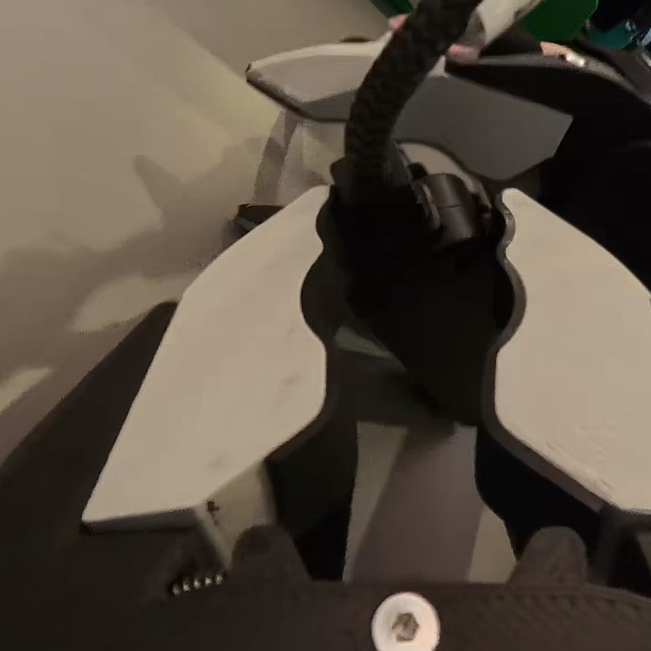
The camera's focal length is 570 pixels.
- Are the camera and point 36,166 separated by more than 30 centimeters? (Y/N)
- N
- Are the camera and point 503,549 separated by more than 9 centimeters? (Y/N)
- Y
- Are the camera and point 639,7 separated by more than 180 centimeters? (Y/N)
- Y
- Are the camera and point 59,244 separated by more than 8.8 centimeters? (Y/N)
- Y
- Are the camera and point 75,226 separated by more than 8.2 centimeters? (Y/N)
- Y
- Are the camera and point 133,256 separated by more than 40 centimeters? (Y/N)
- N
